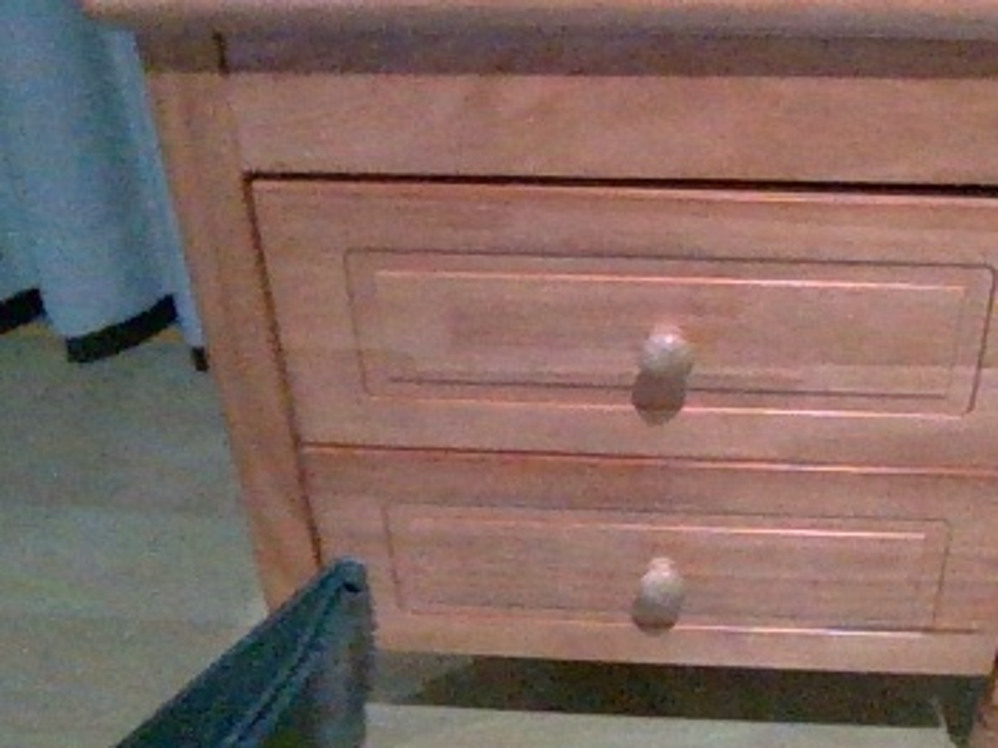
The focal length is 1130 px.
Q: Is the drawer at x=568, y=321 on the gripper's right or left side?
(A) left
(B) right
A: (A) left
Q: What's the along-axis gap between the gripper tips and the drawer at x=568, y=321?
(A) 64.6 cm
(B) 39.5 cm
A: (B) 39.5 cm
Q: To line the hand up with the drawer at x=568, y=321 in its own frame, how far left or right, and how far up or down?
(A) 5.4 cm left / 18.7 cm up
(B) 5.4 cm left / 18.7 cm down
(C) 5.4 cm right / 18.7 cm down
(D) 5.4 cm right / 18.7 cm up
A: (B) 5.4 cm left / 18.7 cm down
